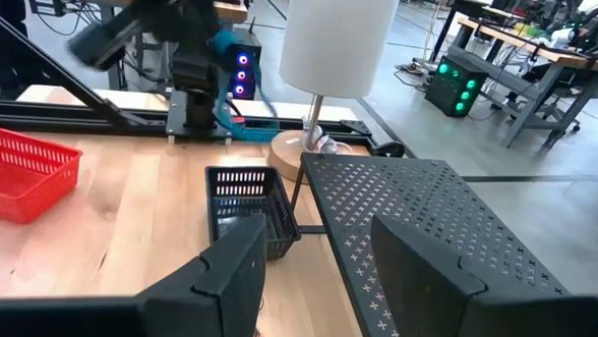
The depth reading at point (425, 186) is 0.41 m.
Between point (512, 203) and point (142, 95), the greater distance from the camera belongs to point (512, 203).
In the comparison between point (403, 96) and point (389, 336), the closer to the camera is point (389, 336).
